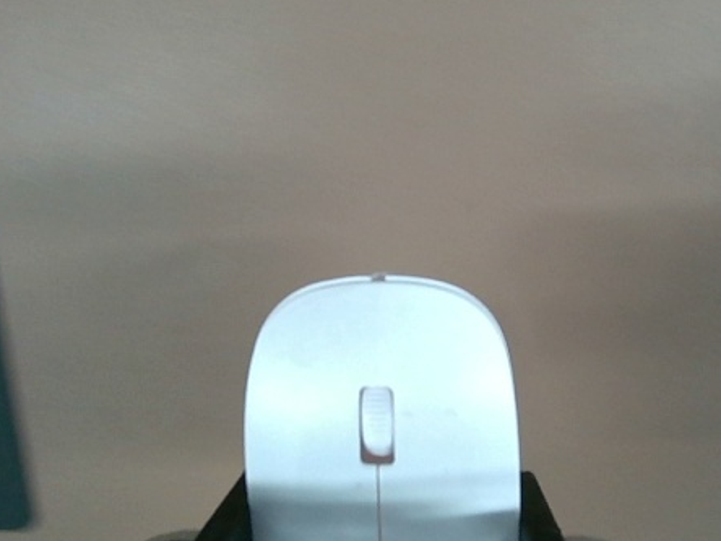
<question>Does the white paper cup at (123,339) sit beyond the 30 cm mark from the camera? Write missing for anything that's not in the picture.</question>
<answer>missing</answer>
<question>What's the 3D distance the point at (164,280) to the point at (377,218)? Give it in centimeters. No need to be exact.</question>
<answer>11</answer>
